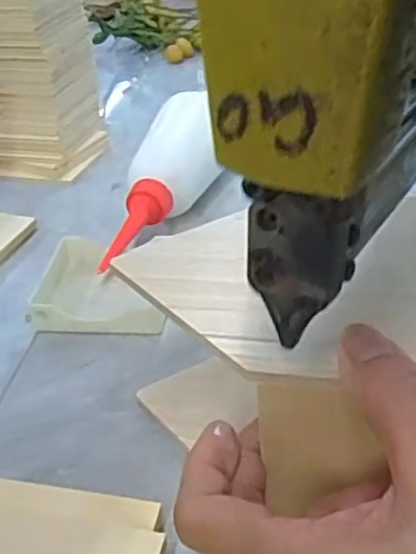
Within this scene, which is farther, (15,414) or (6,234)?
(6,234)

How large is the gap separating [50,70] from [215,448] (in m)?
0.37

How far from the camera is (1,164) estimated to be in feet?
1.86

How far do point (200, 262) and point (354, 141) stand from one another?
0.423 feet

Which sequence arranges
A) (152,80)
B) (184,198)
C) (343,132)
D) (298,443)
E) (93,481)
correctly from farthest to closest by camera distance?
1. (152,80)
2. (184,198)
3. (93,481)
4. (298,443)
5. (343,132)

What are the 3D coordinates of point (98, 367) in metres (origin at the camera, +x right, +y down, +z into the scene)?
(-0.057, 0.047, 0.355)

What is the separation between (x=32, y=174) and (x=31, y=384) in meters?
0.25

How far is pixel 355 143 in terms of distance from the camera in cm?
15.9

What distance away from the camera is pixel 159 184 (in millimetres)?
452

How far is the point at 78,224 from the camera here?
1.641 ft

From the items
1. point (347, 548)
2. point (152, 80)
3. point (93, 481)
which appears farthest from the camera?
point (152, 80)

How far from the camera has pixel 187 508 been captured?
0.21m

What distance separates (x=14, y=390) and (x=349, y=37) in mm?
263

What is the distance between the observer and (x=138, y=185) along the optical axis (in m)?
0.45

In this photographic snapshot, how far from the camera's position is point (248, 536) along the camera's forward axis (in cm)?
19.4

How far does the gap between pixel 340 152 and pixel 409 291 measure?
0.11 meters

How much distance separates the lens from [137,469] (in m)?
0.30

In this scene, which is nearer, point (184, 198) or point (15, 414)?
point (15, 414)

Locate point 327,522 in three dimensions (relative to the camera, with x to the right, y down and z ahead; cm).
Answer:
(3.2, 6.7, 19.1)

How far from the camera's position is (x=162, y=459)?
305mm

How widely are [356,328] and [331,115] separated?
0.286ft

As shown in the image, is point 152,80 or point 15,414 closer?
point 15,414

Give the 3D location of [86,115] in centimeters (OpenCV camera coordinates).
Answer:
(-10.3, -13.7, 57.6)
